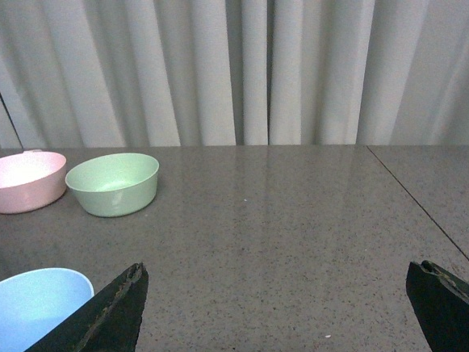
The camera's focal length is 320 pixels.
Which side would I find the green bowl at pixel [131, 187] on relative to my fingers, left or right? Answer: Left
Approach-axis distance from fingertips to the green bowl at pixel [131, 187], please. Answer: 27.0 cm
